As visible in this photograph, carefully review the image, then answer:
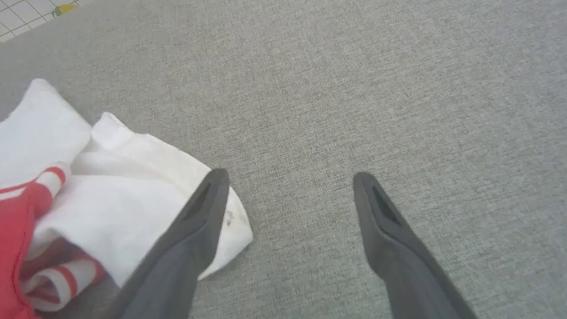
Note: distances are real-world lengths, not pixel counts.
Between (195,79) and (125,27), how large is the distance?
0.369 feet

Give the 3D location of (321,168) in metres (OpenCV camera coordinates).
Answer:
(0.019, 0.004, 0.149)

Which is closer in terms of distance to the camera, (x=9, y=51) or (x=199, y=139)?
(x=199, y=139)

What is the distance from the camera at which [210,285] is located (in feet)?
0.445

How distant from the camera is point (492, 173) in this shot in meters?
0.131

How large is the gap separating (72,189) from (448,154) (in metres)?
0.166

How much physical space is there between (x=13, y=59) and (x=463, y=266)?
0.383 metres

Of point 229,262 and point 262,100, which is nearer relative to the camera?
point 229,262

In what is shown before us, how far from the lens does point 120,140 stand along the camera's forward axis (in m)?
0.179

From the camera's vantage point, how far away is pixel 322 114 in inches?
6.40

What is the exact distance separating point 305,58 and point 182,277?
0.479 feet

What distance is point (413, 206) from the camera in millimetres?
132

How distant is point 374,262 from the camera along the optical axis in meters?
0.088

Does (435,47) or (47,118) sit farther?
(47,118)

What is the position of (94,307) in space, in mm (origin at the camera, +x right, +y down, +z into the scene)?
(-86, 67, 144)

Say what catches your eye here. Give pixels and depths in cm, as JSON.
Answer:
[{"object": "white sleeve", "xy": [145, 209], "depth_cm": 13.9}]

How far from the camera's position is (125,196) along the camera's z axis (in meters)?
0.139

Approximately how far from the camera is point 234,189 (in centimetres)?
15.3
